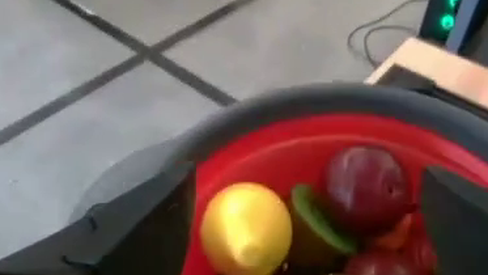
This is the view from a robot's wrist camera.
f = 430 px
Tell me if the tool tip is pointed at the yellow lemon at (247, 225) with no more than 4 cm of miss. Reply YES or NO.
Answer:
NO
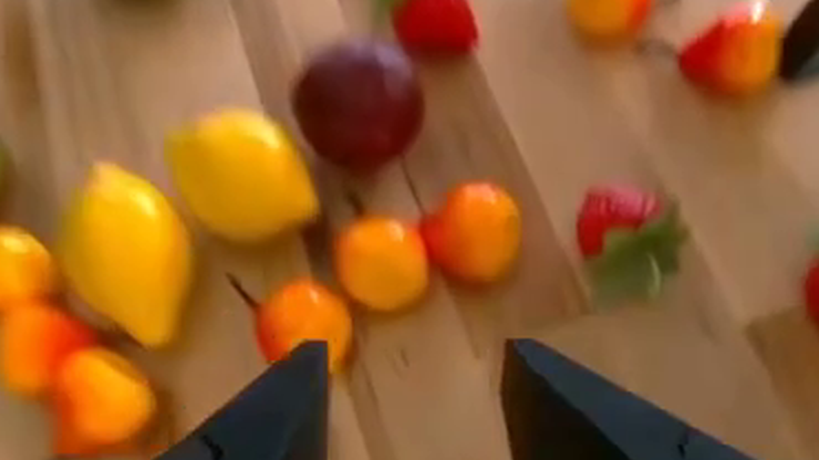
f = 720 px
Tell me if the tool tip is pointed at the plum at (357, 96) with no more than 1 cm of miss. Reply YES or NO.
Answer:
NO
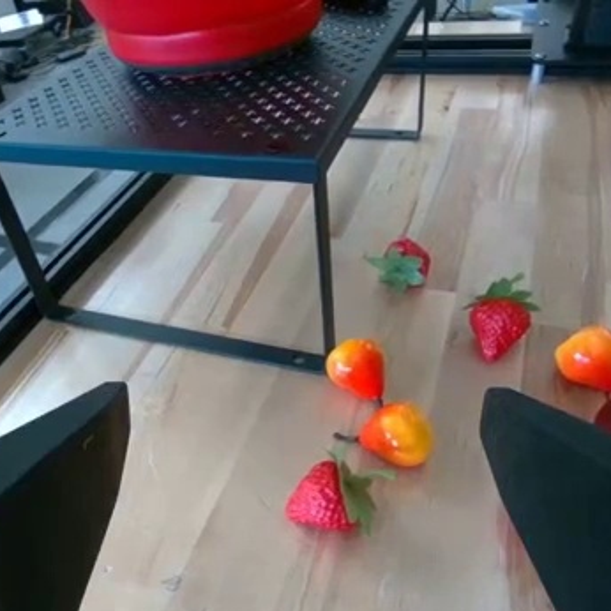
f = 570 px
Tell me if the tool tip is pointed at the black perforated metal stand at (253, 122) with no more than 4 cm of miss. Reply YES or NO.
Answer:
NO
